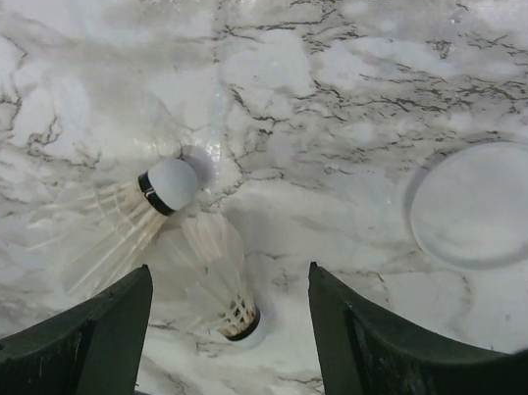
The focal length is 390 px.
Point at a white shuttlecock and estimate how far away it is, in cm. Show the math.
Position in the image: (101, 228)
Edge pixels: (49, 258), (191, 202)
Span in the image = sqrt((191 - 49)^2 + (258 - 202)^2) = 153 px
Real span: about 7.5 cm
Distance from the camera = focal length * real span / span in the image = 390 * 7.5 / 153 = 19.1 cm
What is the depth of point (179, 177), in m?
0.20
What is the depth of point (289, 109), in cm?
18.5
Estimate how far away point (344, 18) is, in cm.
16.3
